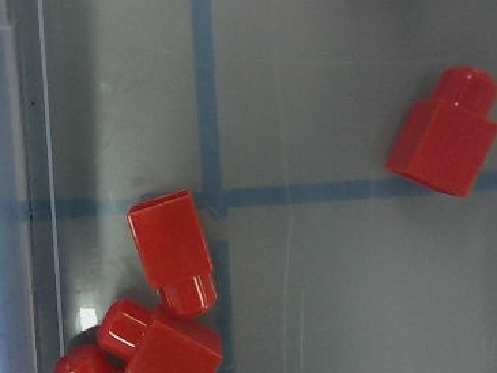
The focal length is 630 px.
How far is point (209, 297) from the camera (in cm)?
31.2
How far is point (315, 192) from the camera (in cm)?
33.2
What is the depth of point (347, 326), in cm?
34.1
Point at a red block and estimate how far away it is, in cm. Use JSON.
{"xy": [441, 150], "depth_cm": 30.1}
